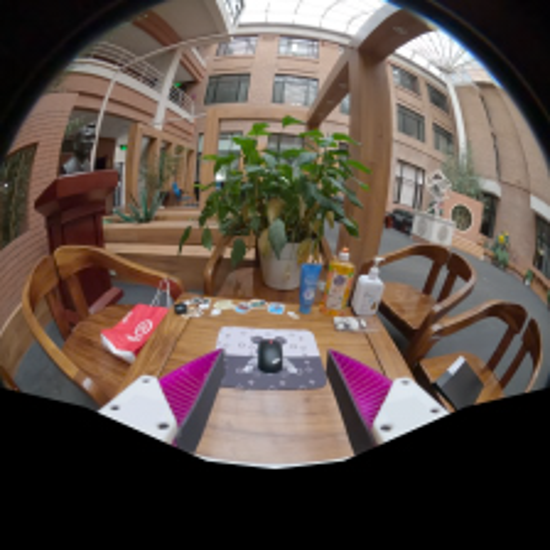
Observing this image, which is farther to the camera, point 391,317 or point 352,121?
point 352,121

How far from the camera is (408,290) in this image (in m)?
1.288

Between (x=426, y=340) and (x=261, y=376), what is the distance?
0.667 m

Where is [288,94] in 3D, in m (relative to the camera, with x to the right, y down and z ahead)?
(0.415, -5.672, 4.939)

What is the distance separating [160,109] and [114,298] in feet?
20.160

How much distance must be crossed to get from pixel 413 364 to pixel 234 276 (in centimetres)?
109.0

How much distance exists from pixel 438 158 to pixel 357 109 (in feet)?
24.482

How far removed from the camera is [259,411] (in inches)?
13.57

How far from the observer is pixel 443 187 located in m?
4.158

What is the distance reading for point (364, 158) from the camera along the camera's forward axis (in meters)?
1.413

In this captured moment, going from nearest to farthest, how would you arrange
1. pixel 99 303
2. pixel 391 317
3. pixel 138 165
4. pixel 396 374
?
pixel 396 374
pixel 391 317
pixel 99 303
pixel 138 165

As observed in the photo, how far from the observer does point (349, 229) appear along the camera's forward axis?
0.827 m

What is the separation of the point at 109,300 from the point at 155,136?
5.607 metres

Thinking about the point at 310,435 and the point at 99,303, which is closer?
the point at 310,435

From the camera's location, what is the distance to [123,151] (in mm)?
4788

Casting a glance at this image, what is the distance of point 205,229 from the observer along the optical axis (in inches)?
44.54

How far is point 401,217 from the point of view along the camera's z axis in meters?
5.448

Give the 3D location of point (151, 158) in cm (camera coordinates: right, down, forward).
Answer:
(-359.5, -335.5, 474.0)

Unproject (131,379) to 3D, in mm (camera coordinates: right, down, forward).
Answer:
(-315, 230, 345)

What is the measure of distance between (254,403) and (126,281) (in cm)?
206.4

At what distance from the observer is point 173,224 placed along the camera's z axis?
2159mm

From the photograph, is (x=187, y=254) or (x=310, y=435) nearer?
(x=310, y=435)

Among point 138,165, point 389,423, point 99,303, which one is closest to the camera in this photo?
point 389,423
